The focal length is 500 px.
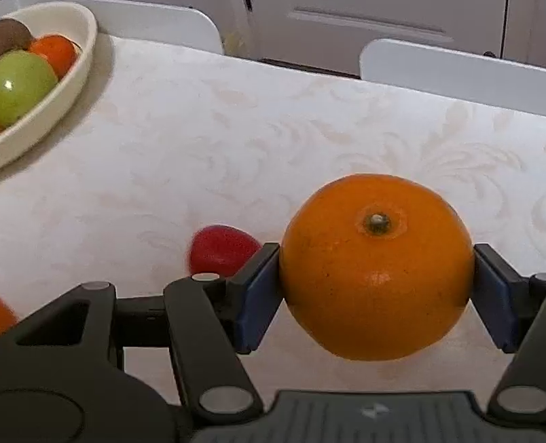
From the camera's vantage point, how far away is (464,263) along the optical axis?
0.120 metres

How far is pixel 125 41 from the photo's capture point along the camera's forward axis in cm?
38.0

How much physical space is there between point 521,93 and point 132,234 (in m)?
0.221

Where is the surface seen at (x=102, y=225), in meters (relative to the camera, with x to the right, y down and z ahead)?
(-0.095, 0.005, 0.272)

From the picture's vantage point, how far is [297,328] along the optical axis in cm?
21.4

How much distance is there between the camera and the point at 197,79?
1.086 ft

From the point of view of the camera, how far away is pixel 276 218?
25.2 cm

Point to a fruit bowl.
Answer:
(84, 51)

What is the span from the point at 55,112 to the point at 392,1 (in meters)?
1.104

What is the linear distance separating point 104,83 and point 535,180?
0.978 ft

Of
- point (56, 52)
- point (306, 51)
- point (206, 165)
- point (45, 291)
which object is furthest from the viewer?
point (306, 51)

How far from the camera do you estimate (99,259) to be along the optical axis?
0.845 feet

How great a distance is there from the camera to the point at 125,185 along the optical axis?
28.6cm

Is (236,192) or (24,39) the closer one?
(236,192)

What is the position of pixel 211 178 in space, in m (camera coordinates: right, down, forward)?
(-0.034, -0.023, 0.276)

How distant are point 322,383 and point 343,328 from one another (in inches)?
3.41

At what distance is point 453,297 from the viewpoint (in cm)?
11.7

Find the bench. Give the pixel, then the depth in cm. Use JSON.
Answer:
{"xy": [244, 150], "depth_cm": 28.4}

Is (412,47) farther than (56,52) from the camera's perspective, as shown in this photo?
No
